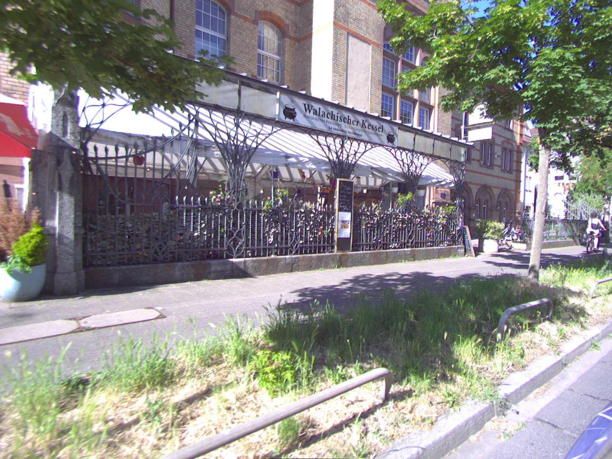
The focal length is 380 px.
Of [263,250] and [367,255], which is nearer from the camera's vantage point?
[263,250]

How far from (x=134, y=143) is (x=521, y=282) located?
6930 mm

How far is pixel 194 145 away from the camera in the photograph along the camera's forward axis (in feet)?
22.1

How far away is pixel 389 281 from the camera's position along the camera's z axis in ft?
23.4

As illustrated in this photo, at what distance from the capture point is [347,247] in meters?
9.08

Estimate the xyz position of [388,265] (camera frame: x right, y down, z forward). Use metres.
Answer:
(2.03, 0.84, 9.34)

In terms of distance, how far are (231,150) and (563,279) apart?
7069mm

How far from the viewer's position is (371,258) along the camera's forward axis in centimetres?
968

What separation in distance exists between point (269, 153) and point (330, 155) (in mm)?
2044

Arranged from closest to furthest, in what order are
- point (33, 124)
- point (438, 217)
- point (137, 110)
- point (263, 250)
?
point (137, 110), point (33, 124), point (263, 250), point (438, 217)

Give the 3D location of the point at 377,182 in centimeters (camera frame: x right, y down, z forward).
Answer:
(291, -185, 1546)

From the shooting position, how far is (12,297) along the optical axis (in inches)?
183

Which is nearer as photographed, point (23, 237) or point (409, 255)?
point (23, 237)

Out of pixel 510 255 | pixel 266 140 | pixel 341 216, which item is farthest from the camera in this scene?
pixel 510 255

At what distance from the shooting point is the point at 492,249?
14.6 meters

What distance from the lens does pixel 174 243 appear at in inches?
255

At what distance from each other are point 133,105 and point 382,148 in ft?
34.0

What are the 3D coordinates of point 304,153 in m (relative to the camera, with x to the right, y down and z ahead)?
(-0.03, -1.68, 8.68)

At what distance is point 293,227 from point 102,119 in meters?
4.02

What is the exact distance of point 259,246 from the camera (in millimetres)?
7728

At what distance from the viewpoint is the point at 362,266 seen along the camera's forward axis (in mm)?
9038

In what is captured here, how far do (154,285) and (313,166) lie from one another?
428cm

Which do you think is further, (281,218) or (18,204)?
(281,218)
